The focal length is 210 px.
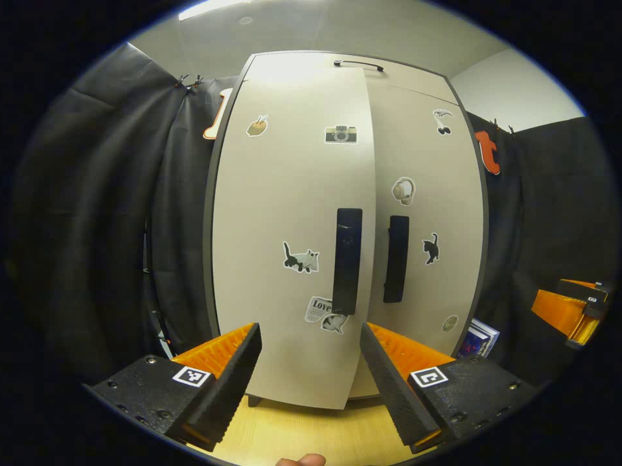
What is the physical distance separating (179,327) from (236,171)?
31.28 inches

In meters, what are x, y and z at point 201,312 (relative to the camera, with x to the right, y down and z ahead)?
(-0.420, 0.346, 0.661)

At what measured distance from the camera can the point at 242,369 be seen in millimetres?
86

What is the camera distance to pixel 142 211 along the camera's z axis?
535mm

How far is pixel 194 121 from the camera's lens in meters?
0.642

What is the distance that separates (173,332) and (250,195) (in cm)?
82.8

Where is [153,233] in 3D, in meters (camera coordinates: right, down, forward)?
(-0.574, -0.002, 0.598)

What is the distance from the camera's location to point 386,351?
9.4 cm

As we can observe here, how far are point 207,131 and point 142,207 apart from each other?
0.393 m

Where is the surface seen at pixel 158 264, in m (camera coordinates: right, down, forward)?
(-0.561, 0.128, 0.603)

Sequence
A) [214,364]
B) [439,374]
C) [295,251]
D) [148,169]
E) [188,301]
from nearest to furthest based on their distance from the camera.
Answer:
1. [439,374]
2. [214,364]
3. [295,251]
4. [148,169]
5. [188,301]

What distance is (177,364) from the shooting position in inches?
2.42

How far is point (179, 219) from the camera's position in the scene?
638mm

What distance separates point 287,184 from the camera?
0.636 ft

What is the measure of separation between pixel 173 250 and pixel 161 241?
6.2 centimetres

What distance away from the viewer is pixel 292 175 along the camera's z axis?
19.3 cm

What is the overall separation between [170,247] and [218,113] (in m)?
0.610

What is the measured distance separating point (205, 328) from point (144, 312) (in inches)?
10.39

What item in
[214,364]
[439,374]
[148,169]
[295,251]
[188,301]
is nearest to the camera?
[439,374]

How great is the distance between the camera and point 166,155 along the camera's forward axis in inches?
23.77

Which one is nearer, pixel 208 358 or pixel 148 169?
pixel 208 358

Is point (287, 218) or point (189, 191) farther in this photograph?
point (189, 191)

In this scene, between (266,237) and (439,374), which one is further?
(266,237)
